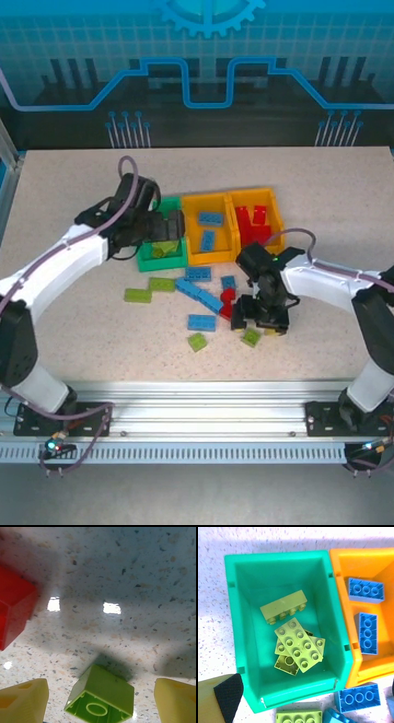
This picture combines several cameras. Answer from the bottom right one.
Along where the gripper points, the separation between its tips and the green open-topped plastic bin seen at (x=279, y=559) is 12.8 centimetres.
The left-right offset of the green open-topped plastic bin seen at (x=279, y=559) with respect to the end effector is 4.6 centimetres left.
